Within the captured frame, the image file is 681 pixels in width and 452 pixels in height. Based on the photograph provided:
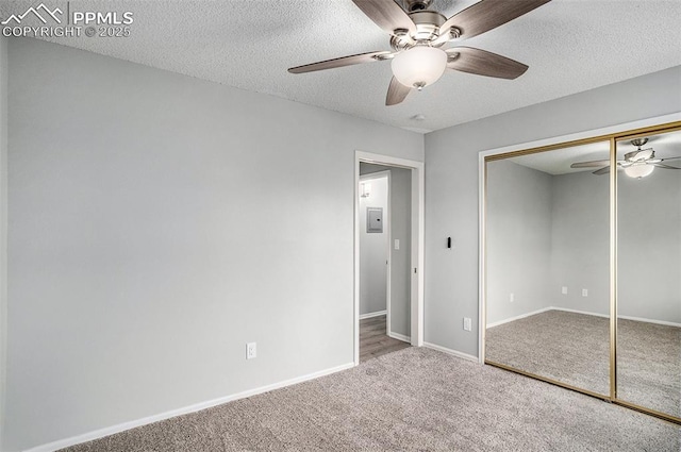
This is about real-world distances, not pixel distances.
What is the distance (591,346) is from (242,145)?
3270 mm

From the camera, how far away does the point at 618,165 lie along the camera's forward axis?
279 centimetres

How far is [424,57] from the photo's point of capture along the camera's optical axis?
5.41 ft

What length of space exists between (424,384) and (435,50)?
2.61 metres

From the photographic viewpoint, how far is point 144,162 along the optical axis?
2.44 metres

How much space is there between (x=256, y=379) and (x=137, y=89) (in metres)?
2.33

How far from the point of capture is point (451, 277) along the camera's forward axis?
3861 mm

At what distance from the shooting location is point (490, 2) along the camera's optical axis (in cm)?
137

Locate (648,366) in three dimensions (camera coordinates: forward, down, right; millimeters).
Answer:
(2664, 1045, 2292)

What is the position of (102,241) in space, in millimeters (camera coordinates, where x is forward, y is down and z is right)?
(2281, 102, -1516)

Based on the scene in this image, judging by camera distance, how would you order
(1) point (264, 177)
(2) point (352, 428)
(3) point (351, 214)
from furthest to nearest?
(3) point (351, 214)
(1) point (264, 177)
(2) point (352, 428)

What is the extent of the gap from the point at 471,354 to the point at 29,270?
3673 mm

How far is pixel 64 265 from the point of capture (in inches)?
85.1

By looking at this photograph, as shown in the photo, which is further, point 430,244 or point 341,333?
point 430,244

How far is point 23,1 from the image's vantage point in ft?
5.82

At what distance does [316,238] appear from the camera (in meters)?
3.27

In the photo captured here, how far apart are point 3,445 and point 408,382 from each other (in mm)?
2710

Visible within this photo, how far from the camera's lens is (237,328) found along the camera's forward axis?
281 cm

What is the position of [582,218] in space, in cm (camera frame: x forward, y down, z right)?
(298, -6, 202)

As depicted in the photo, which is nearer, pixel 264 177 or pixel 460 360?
pixel 264 177

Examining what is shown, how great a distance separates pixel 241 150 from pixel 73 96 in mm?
1089

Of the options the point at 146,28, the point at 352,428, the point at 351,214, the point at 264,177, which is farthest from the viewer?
the point at 351,214

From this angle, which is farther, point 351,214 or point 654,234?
point 351,214
